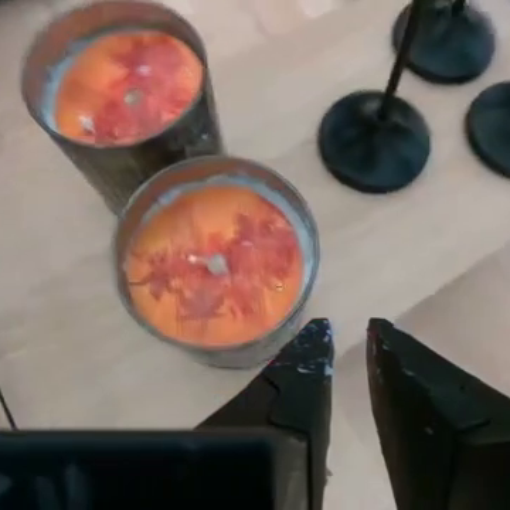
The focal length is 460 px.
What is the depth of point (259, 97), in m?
0.289
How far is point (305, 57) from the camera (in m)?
0.300
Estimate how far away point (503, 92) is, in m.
0.283
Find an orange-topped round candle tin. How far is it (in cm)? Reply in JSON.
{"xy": [216, 248], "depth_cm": 18.7}
